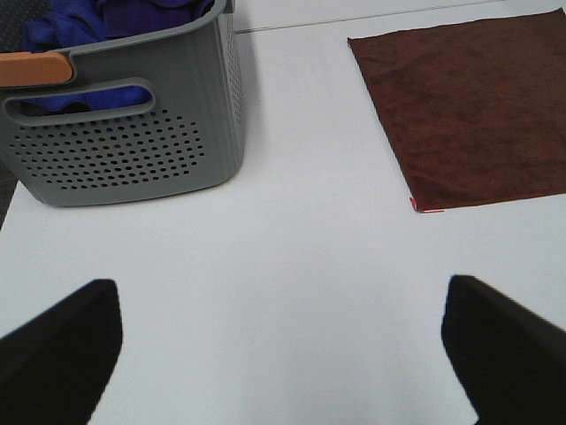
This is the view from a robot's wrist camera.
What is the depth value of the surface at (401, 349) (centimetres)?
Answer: Approximately 36.1 centimetres
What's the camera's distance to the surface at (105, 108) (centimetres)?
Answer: Approximately 38.9 centimetres
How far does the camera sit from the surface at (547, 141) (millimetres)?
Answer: Approximately 500 millimetres
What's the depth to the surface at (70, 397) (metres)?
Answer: Approximately 0.094 metres
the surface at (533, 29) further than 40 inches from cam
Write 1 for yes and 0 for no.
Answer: 0
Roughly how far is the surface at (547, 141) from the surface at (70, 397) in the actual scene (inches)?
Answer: Approximately 21.4 inches
